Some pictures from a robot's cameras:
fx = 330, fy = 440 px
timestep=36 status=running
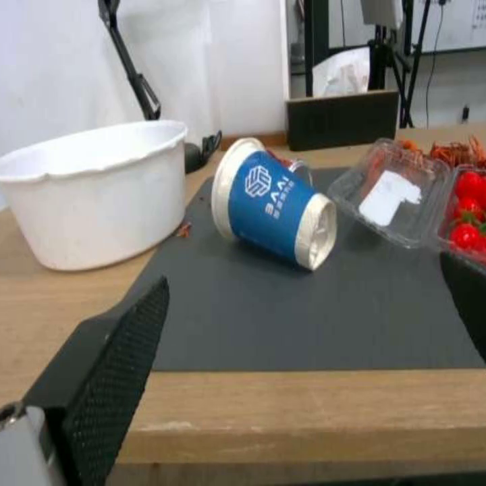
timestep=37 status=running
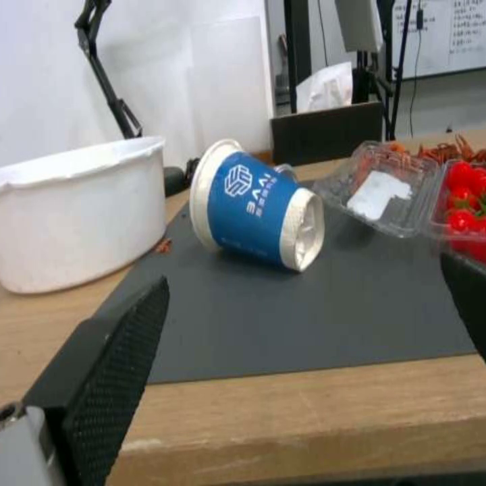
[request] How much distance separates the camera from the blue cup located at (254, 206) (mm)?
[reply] 296 millimetres
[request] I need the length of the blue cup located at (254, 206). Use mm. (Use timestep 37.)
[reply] 131 millimetres
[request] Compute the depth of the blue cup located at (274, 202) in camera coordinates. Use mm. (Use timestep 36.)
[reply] 319 millimetres
